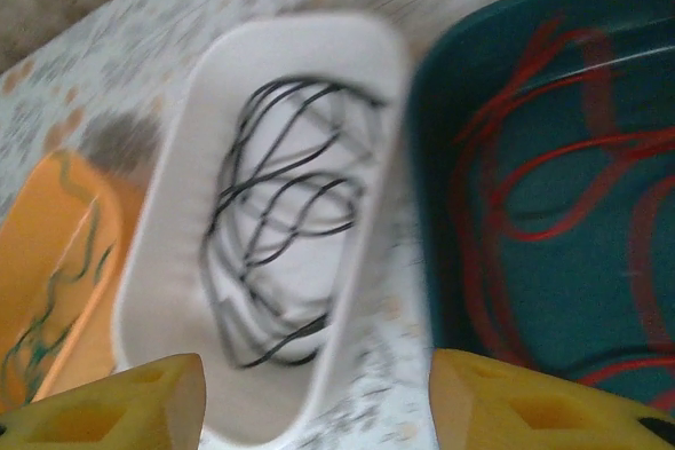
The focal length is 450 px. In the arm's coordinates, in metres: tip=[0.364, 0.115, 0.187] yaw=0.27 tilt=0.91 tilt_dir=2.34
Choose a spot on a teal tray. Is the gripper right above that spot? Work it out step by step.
Teal tray: pixel (446, 274)
Spot straight below the gripper: (486, 360)
Error right in the picture ≈ -0.005 m
Error up in the picture ≈ 0.040 m
Picture right, in the arm's axes = (cos(yaw), sin(yaw)) = (cos(0.27), sin(0.27)) = (0.964, 0.267)
Picture up, in the arm's axes = (-sin(yaw), cos(yaw)) = (-0.267, 0.964)
Move = error right * picture right + error up * picture up = -0.005 * (0.964, 0.267) + 0.040 * (-0.267, 0.964) = (-0.015, 0.037) m
New position = tip + move = (0.364, 0.115) + (-0.015, 0.037) = (0.349, 0.152) m
Distance to move = sqrt((-0.015)^2 + 0.037^2) = 0.040 m
Lined up (within 0.02 m)? 0.040 >= 0.02, so no
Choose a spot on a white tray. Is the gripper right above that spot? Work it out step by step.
White tray: pixel (172, 239)
Spot straight below the gripper: (486, 360)
Error right in the picture ≈ -0.186 m
Error up in the picture ≈ 0.081 m
Picture right, in the arm's axes = (cos(yaw), sin(yaw)) = (cos(0.27), sin(0.27)) = (0.964, 0.267)
Picture up, in the arm's axes = (-sin(yaw), cos(yaw)) = (-0.267, 0.964)
Move = error right * picture right + error up * picture up = -0.186 * (0.964, 0.267) + 0.081 * (-0.267, 0.964) = (-0.201, 0.028) m
New position = tip + move = (0.364, 0.115) + (-0.201, 0.028) = (0.163, 0.143) m
Distance to move = sqrt((-0.201)^2 + 0.028^2) = 0.203 m
Lined up (within 0.02 m)? 0.203 >= 0.02, so no
